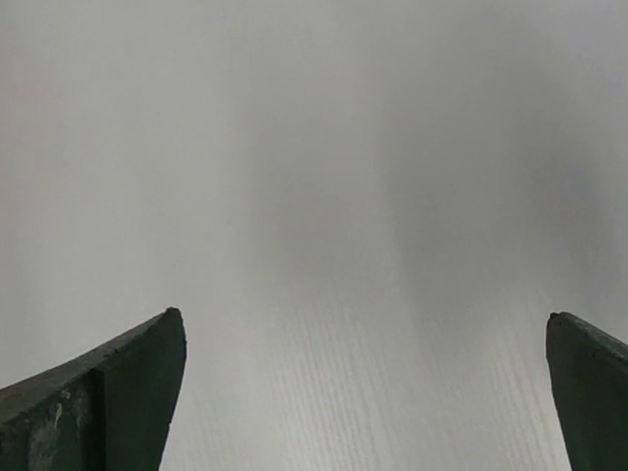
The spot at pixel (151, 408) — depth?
0.128 meters
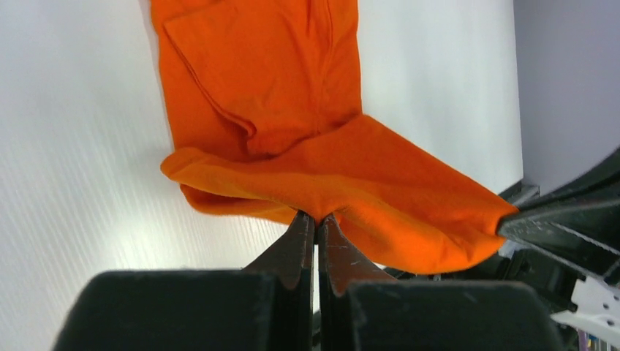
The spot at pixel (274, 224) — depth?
0.335 meters
